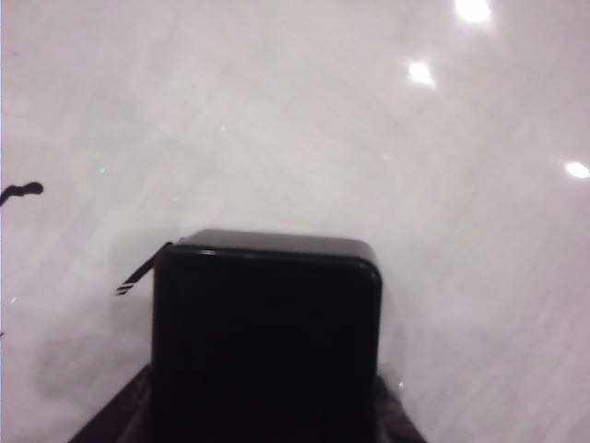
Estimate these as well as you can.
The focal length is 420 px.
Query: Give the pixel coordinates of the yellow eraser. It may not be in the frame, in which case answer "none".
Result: none
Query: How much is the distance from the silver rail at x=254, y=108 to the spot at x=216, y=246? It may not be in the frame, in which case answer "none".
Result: none
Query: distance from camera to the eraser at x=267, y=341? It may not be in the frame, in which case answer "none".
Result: 9.5 cm.
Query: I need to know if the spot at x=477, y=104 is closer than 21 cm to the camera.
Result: Yes.
